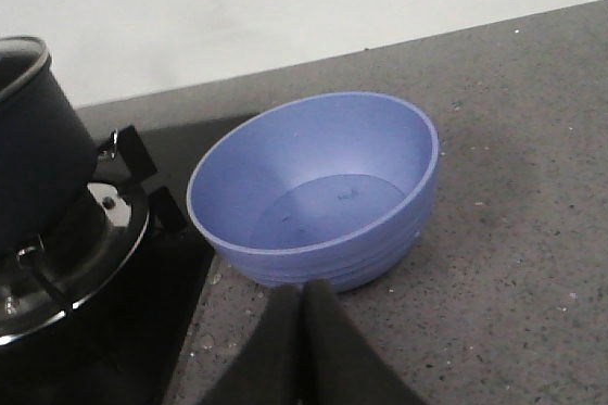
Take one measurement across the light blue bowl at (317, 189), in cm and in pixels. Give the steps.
Physical span ~ 14.3 cm
Edges: (190, 179), (433, 197)
Span in pixels = sqrt((433 - 190)**2 + (197 - 179)**2) = 244 px
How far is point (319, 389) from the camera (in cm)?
7.6
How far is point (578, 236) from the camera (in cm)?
30.3
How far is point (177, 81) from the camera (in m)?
0.64
